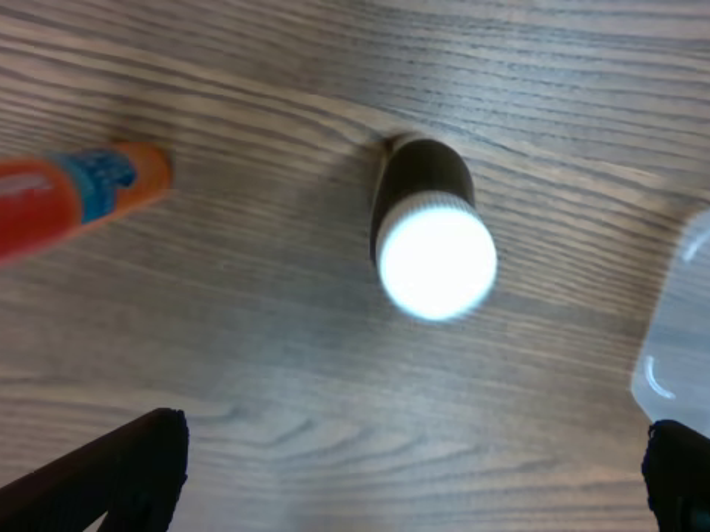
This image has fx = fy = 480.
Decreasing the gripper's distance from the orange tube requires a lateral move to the left.
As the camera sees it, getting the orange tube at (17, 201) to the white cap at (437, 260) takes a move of 109 mm to the right, 16 mm down and 7 mm back.
